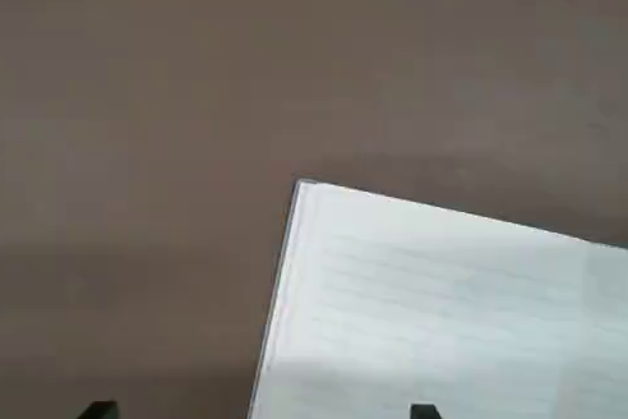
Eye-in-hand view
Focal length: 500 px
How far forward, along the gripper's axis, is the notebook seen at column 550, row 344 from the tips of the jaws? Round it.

8 cm

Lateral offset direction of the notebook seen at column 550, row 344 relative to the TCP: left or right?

right

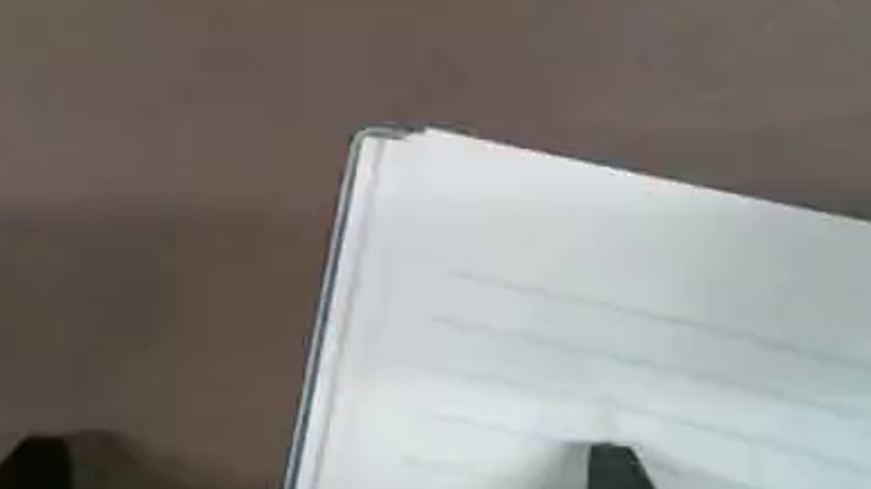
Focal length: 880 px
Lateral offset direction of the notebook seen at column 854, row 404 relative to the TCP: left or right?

right

